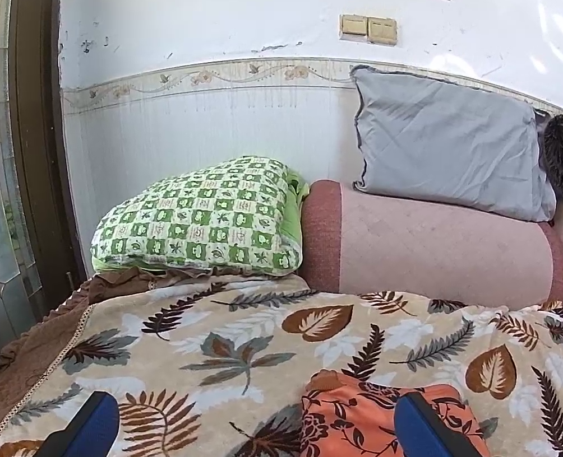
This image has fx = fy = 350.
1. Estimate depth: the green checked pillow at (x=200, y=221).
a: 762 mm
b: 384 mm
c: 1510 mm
a
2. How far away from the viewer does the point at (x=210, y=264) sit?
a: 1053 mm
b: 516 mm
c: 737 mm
c
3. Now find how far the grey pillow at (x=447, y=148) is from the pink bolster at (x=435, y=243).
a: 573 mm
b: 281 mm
b
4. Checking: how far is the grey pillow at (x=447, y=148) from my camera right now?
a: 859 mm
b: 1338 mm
a
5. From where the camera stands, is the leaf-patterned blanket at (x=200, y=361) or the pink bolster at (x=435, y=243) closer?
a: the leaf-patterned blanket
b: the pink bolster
a
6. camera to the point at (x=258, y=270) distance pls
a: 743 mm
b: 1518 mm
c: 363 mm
a
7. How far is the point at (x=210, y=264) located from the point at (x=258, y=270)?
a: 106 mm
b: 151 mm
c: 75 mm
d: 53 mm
a
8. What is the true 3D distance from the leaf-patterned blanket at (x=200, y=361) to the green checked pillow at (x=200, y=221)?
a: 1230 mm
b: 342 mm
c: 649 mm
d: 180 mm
b
